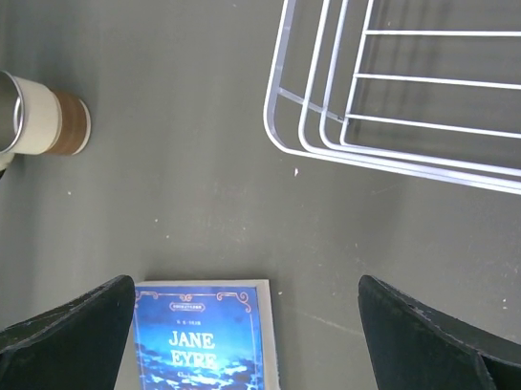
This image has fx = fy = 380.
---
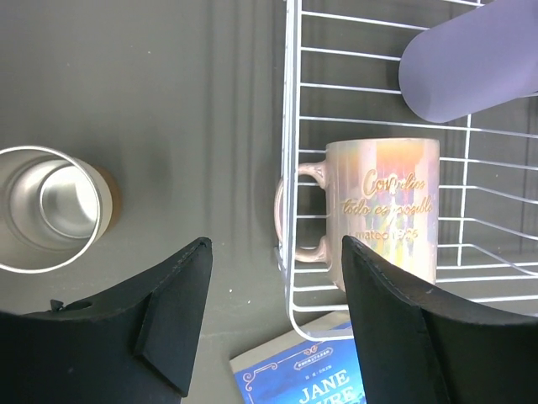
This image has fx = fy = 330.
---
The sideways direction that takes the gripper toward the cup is right.
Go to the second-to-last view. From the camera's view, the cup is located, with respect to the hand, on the left.
